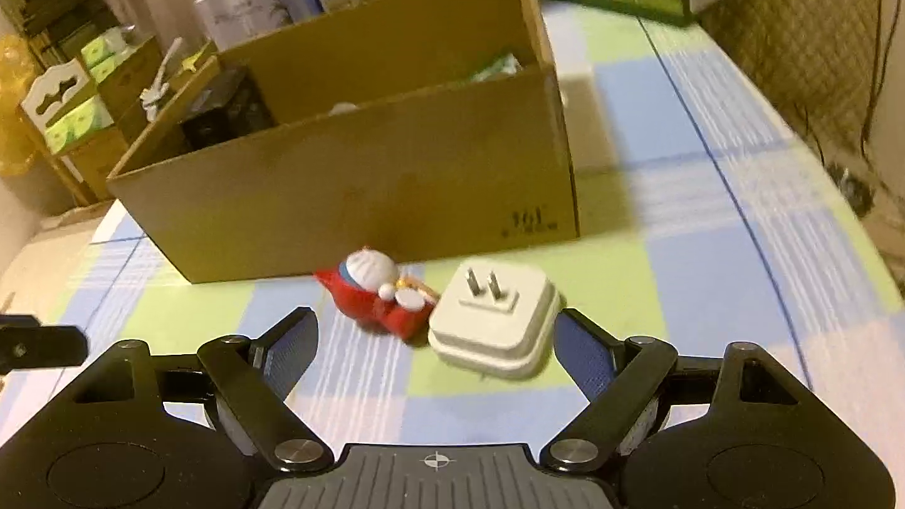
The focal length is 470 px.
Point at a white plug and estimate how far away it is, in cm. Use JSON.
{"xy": [491, 323], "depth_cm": 23.8}
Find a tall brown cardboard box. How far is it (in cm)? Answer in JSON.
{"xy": [442, 164], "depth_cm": 26.4}
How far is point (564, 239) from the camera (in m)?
0.299
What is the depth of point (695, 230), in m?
0.273
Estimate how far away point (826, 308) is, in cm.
19.6
